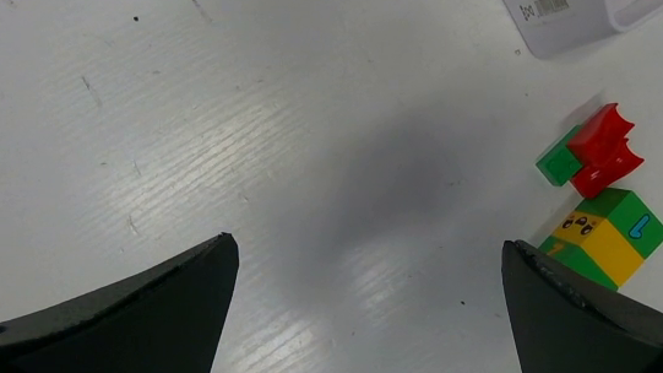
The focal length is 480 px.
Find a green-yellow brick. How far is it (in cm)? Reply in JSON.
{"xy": [608, 238], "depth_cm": 23.5}
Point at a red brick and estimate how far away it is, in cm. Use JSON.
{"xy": [604, 146], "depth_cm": 24.2}
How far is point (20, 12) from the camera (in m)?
0.218
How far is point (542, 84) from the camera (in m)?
0.255
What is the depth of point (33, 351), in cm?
6.5
